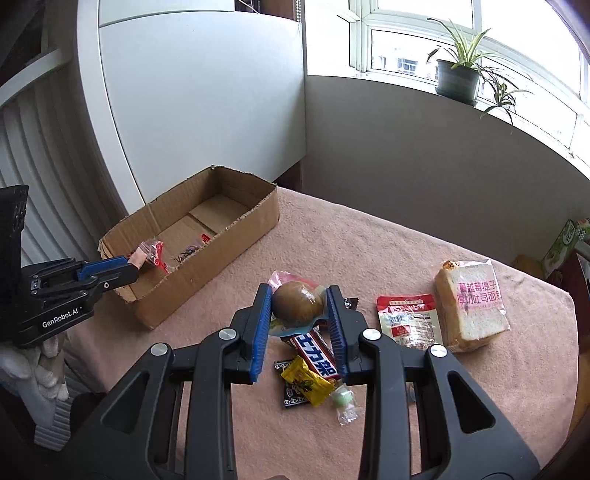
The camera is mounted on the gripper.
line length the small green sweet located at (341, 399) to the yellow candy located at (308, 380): 4 cm.
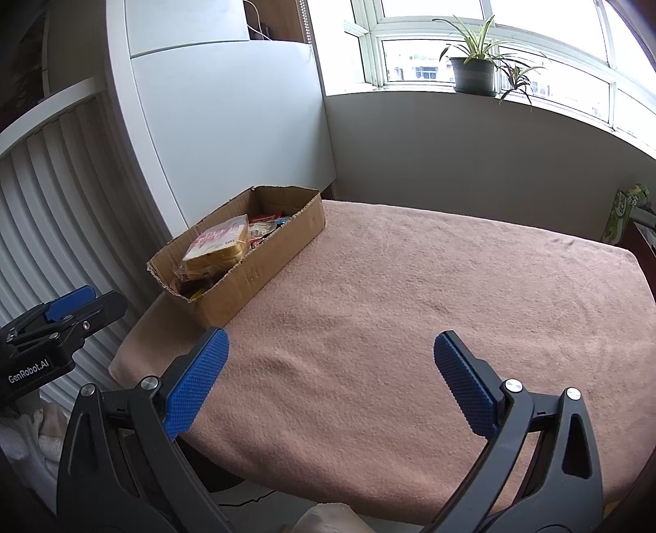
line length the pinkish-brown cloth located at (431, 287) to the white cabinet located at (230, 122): 49 cm.
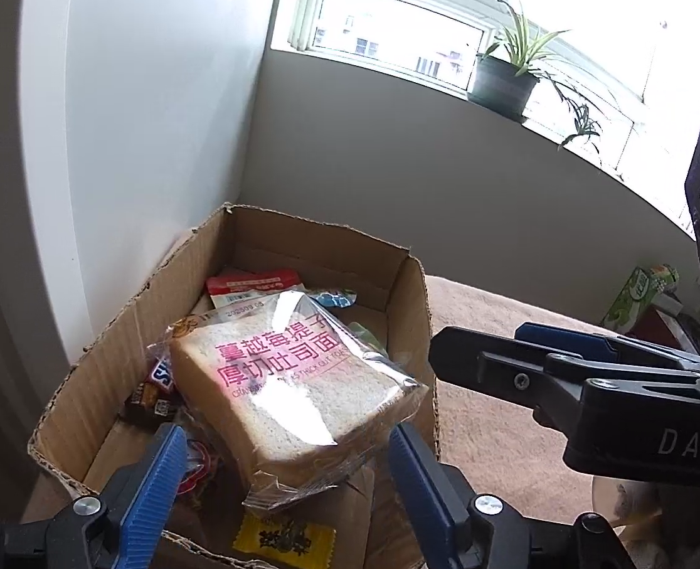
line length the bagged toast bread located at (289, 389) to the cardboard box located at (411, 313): 14 cm.
